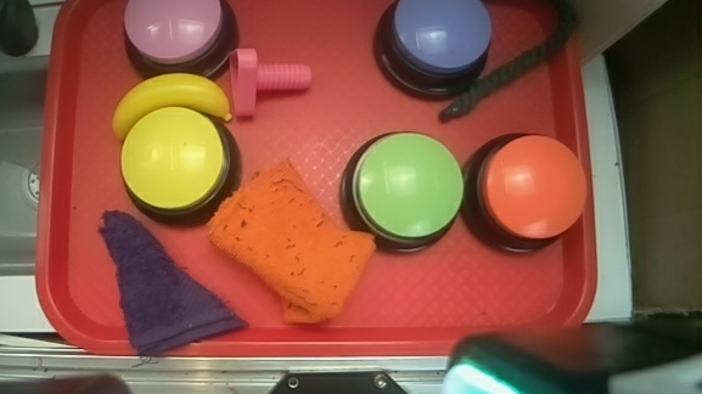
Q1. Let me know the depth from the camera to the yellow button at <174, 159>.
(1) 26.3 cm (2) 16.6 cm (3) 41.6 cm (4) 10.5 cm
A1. 1

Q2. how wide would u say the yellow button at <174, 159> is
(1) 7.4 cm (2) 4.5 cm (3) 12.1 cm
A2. 1

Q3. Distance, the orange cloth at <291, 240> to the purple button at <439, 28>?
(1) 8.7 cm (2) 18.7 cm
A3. 2

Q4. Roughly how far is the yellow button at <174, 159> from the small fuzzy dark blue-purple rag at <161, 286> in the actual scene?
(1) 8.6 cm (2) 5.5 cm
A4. 1

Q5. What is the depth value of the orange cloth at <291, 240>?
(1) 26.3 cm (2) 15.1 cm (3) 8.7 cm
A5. 1

